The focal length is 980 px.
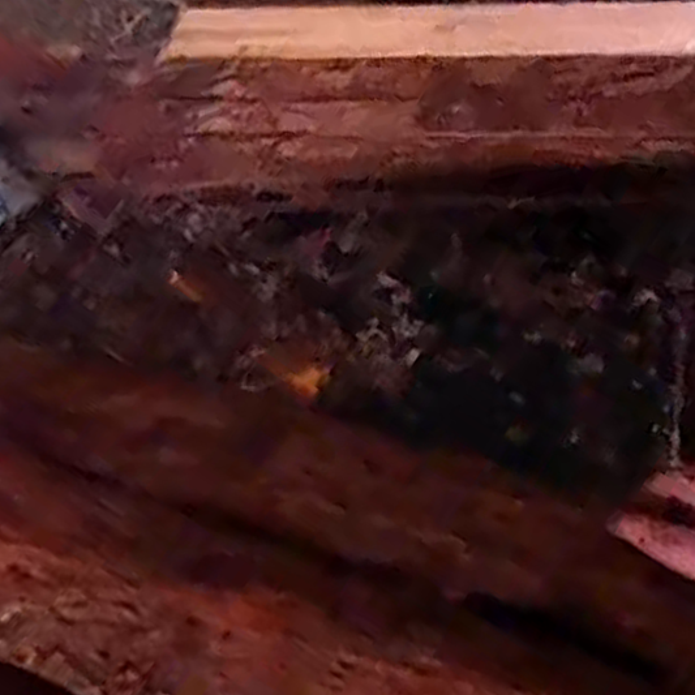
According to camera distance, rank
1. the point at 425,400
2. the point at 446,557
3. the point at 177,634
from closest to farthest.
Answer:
1. the point at 177,634
2. the point at 446,557
3. the point at 425,400

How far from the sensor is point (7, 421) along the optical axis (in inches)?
23.55

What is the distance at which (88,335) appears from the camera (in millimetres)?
634

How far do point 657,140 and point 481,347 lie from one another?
0.533ft

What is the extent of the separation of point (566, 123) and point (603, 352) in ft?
0.463

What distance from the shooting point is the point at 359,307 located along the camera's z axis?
61.6cm

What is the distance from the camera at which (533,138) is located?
21.87 inches

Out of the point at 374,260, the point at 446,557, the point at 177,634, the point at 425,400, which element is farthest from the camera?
the point at 374,260

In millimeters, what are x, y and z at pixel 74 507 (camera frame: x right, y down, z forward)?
(-136, 79, 537)

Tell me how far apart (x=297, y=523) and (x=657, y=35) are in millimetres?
352

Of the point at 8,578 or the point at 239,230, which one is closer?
the point at 8,578

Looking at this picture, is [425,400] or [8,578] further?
[425,400]

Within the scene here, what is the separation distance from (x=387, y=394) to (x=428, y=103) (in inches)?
6.75

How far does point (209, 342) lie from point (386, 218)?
0.138 metres

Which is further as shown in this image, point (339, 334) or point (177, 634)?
point (339, 334)

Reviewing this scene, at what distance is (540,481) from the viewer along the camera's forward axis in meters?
0.534

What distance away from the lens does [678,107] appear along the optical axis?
540 millimetres

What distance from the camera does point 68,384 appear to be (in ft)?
2.014

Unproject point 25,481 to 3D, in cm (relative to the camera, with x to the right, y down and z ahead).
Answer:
(-16.5, 6.8, 55.2)

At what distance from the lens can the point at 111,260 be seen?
65.6cm

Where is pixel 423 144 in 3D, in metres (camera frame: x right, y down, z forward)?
(0.044, -0.120, 0.569)

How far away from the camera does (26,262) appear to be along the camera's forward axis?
658 millimetres

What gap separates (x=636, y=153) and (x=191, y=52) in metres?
0.268
